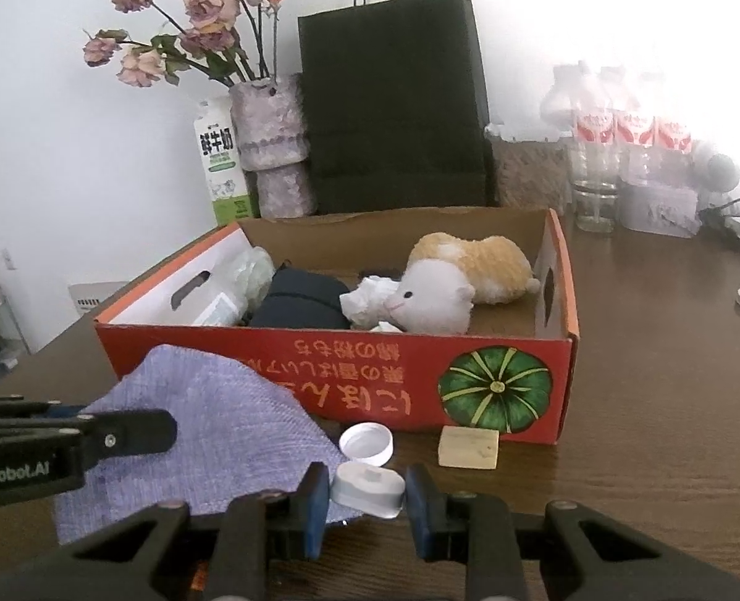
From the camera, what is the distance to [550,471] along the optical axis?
8.78 inches

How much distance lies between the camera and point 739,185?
0.529 meters

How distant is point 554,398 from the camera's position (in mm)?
222

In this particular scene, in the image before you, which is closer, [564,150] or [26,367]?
[26,367]

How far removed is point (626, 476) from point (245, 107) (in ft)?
2.283

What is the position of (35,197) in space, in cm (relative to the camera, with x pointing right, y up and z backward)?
(-101.6, 35.7, -111.8)

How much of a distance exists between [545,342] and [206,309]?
0.242 m

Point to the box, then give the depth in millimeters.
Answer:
(367, 371), 248 millimeters

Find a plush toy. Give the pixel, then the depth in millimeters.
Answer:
(441,297), 323 millimeters

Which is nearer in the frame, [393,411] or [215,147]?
[393,411]

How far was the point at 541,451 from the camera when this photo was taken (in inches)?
9.30

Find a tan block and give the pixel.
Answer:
(469,448)

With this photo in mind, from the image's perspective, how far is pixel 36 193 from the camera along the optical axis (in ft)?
3.637

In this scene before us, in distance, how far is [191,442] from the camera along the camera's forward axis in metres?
0.183

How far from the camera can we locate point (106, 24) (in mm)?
789

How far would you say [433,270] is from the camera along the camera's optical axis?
0.347 metres

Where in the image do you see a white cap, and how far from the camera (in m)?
[367,443], 0.251 m

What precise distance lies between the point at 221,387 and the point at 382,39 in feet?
1.834

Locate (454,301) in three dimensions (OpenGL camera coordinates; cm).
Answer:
(5.9, 0.0, -31.9)

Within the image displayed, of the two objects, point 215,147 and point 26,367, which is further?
point 215,147

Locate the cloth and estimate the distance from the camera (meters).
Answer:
[218, 408], 0.191 meters

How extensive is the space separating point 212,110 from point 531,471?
74.9 cm
